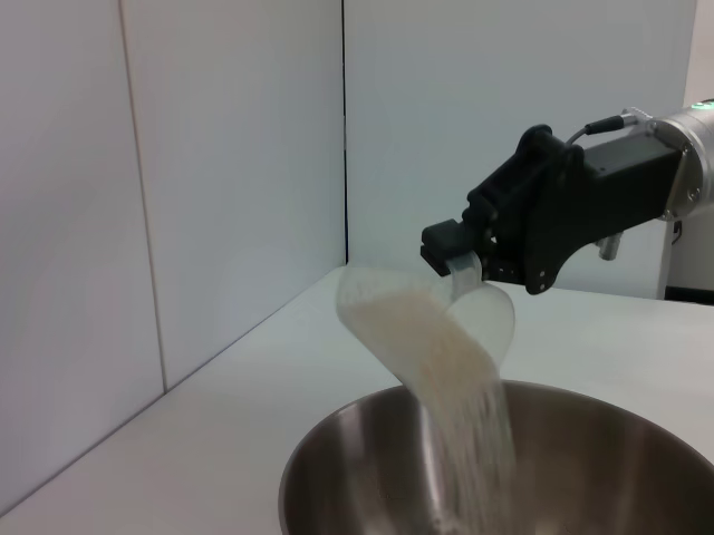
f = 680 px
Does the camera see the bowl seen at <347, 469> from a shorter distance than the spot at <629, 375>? Yep.
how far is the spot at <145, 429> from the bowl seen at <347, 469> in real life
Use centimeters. 23.2 centimeters.
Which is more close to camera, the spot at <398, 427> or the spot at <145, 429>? The spot at <398, 427>.
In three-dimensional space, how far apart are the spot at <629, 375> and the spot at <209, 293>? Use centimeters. 39.8 centimeters.
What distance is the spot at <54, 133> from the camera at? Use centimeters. 45.3 centimeters.
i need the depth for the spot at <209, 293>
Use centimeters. 64.9 centimeters.
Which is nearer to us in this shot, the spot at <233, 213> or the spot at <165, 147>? The spot at <165, 147>.
